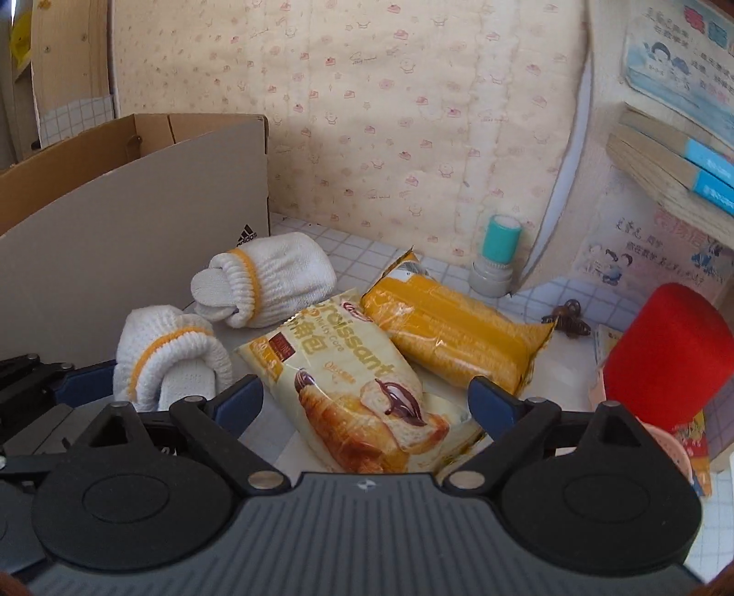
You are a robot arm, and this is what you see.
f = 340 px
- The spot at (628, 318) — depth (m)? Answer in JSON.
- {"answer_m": 0.224}
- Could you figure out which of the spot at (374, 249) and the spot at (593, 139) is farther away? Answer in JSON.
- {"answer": "spot at (374, 249)"}
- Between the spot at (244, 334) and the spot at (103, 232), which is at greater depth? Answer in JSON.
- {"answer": "spot at (244, 334)"}
